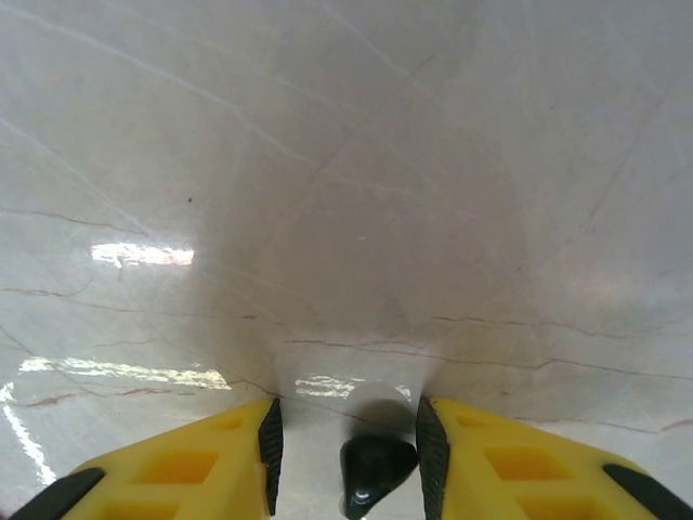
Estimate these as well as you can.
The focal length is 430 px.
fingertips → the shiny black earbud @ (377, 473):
1.2cm
